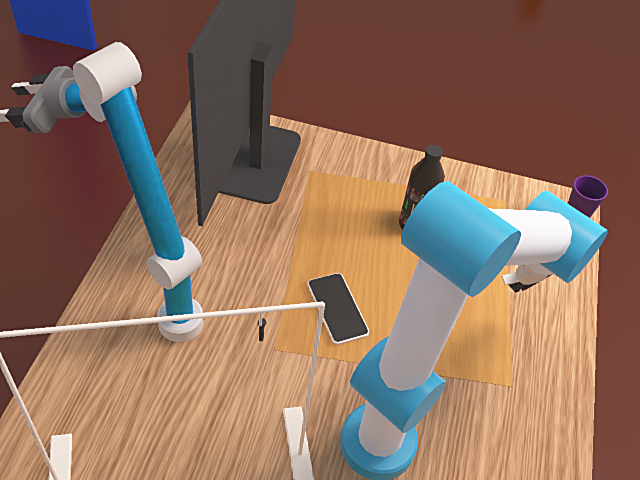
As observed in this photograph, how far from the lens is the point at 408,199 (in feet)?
4.692

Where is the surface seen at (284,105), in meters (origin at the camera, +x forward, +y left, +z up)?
(3.110, 0.146, 0.554)

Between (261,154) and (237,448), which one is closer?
(237,448)

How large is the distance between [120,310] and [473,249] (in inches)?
29.14

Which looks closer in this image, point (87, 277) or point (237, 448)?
point (237, 448)

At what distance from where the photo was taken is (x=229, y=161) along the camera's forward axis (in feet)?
4.539

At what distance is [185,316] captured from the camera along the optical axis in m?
0.827

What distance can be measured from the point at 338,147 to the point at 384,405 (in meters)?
0.748

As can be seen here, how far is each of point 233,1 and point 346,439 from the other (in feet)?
2.278

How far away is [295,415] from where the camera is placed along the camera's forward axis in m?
1.205

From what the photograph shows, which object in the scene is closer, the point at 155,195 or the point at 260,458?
the point at 155,195

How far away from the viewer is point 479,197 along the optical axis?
1.567 m

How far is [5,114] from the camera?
1.221 meters

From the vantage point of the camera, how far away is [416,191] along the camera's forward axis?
55.07 inches

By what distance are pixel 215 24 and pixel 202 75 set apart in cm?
7.7

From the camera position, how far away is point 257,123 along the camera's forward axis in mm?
1460

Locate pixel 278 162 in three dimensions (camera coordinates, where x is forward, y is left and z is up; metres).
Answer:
(1.570, 0.086, 0.161)
